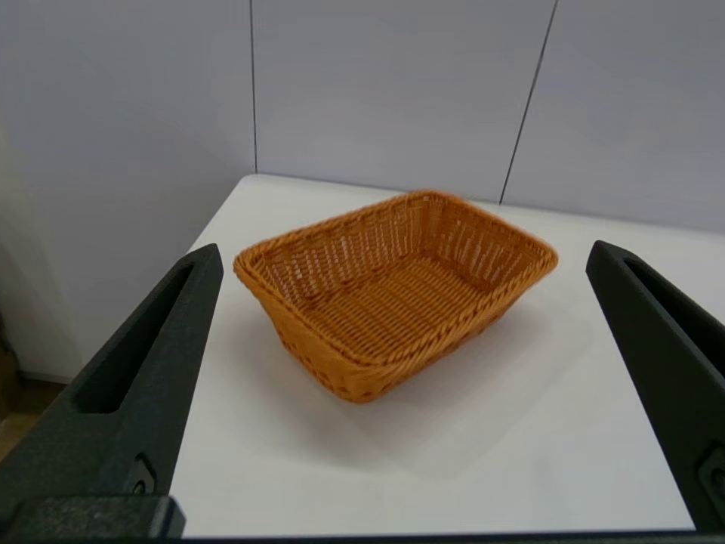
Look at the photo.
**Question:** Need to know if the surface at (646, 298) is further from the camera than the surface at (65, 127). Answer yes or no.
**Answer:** No

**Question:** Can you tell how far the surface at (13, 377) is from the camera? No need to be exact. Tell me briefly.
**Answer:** Measured from the camera, the surface at (13, 377) is 1.17m away.

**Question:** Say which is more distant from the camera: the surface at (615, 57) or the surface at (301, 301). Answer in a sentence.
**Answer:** Of the surface at (615, 57) and the surface at (301, 301), the one with the larger depth is the surface at (615, 57).

